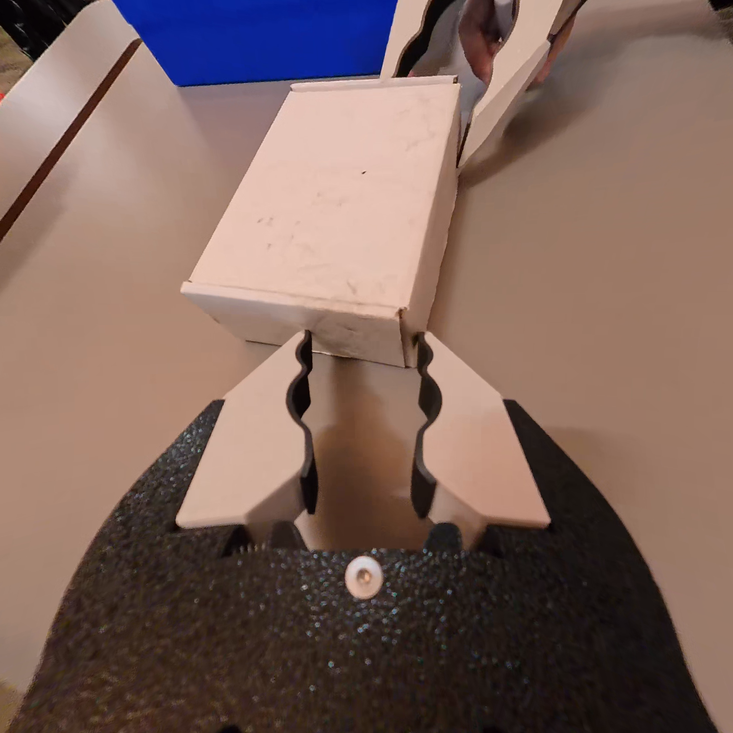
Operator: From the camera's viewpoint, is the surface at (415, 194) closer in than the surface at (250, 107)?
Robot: yes
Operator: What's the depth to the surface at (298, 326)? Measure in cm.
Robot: 14.9 centimeters
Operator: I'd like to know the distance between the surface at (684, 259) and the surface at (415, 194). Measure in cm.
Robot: 15.0 centimeters
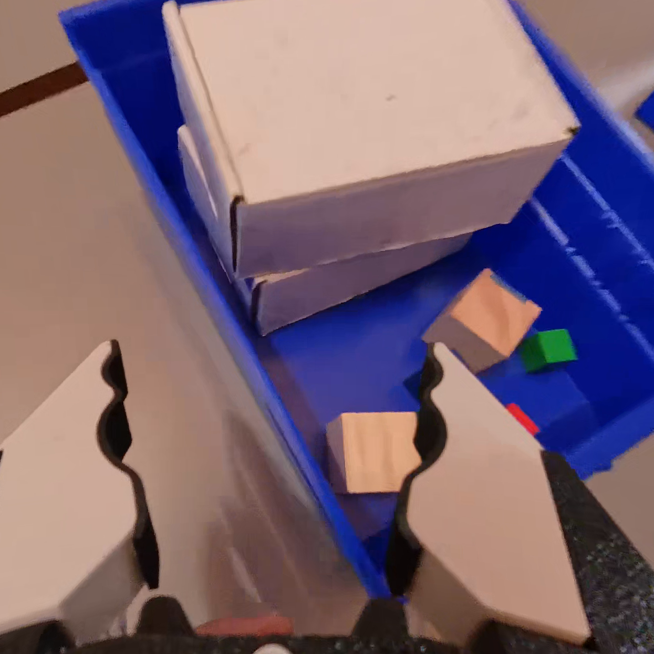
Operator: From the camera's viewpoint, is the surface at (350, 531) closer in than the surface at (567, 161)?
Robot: yes
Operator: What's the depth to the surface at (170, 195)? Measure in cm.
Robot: 28.5 centimeters
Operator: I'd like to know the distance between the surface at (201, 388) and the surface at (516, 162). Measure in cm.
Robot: 19.2 centimeters
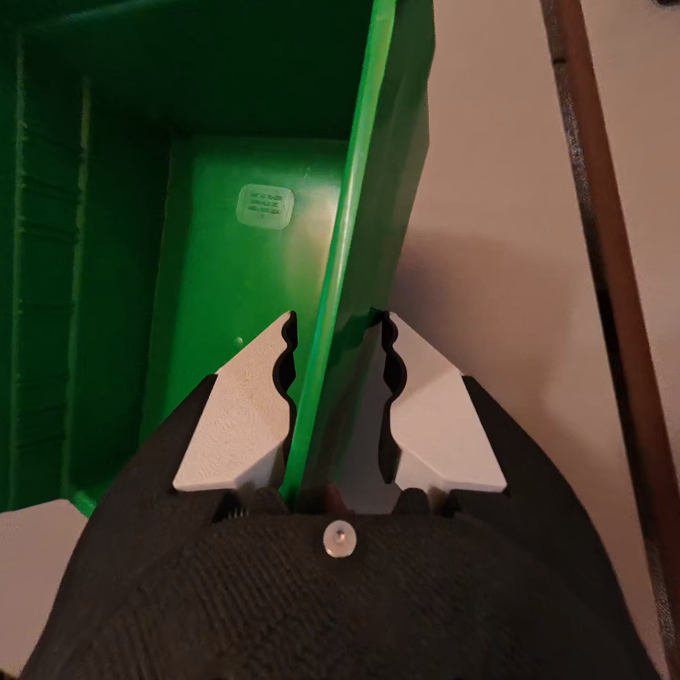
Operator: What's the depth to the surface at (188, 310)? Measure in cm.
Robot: 21.3 centimeters
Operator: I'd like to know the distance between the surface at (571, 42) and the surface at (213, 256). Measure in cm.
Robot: 30.5 centimeters
